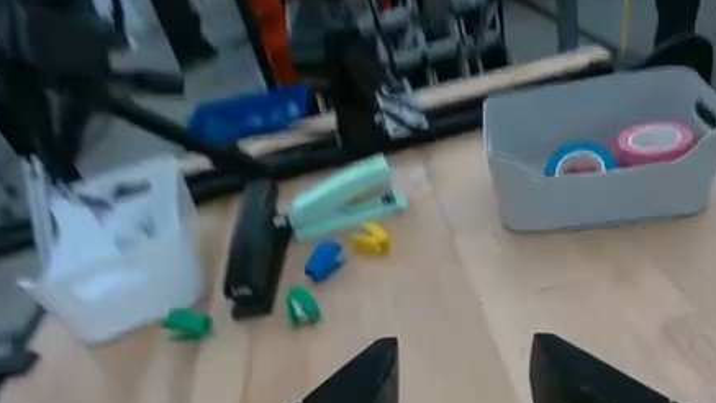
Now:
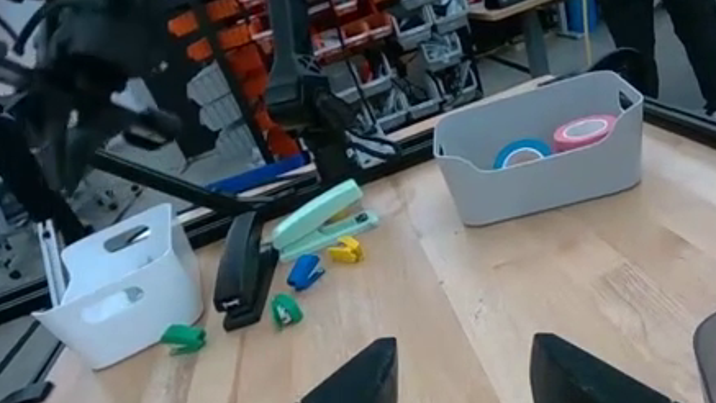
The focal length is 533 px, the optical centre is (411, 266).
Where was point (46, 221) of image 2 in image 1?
[32, 157]
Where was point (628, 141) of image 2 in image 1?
[705, 164]
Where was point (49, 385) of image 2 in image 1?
[34, 357]
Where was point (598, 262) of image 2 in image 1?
[660, 306]
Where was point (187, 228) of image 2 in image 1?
[190, 182]
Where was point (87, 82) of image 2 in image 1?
moved
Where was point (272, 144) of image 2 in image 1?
[276, 69]
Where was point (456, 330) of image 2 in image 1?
[497, 365]
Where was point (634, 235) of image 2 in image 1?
[701, 276]
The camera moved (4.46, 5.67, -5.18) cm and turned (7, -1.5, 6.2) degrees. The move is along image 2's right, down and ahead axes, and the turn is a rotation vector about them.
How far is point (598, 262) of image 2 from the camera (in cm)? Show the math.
In image 1: (660, 306)
Lens distortion: small
With the camera's turn undone = (660, 306) rotated by (-7, 1.5, -6.2) degrees = (687, 344)
Parallax in x = 687 - 598 = 89 px
Pixels from centre = 687 - 411 = 276 px
Depth = (focal length * move right - pixels from centre * move ahead) / parallax = (533 * 4.46 - 276 * (-5.18)) / 89 = (2377.18 - (-1429.68)) / 89 = 3806.86 / 89 = 42.8 cm
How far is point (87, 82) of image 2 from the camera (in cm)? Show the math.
In image 1: it moved, so can't triangulate
Depth by eye: about 43.0 cm
